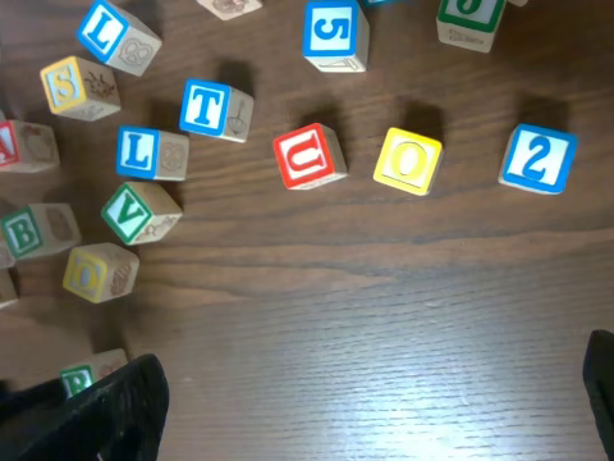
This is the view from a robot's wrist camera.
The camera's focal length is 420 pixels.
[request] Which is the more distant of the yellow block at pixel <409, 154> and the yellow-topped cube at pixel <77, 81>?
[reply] The yellow-topped cube.
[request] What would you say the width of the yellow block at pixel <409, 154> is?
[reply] 3.0 centimetres.
